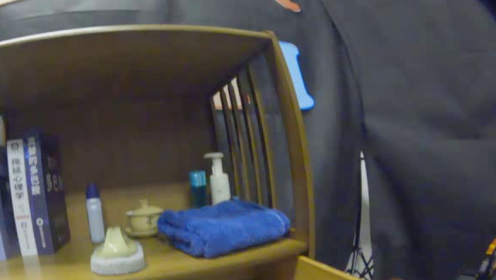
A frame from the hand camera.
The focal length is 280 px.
I'm trying to figure out if the white pump bottle at [218, 178] or the slim blue-capped bottle at [95, 212] is closer to the camera. Which? -> slim blue-capped bottle
For this image, determine the depth of the folded blue towel at [231, 227]. In centimetres, please. -> 37.6
How far into the scene is the surface at [58, 233], counting from the camera? In centimetres, please. -> 41.5
